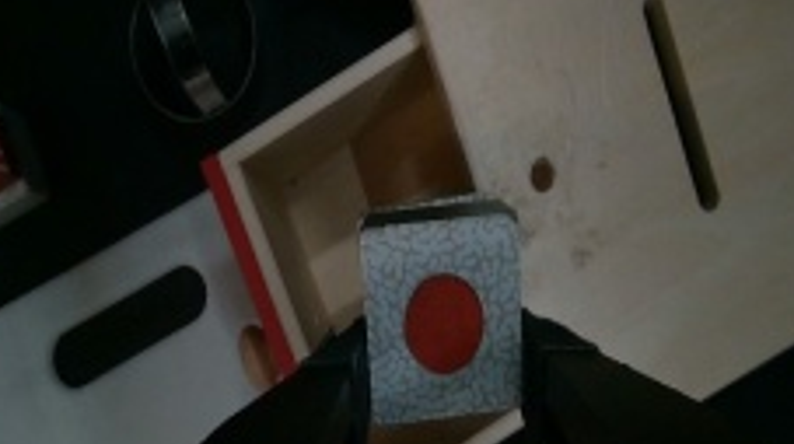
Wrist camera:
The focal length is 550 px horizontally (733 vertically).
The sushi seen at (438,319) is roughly 3.7 cm across.
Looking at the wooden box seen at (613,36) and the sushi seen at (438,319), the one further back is the wooden box.
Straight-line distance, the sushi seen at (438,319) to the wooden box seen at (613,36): 11.2 cm.
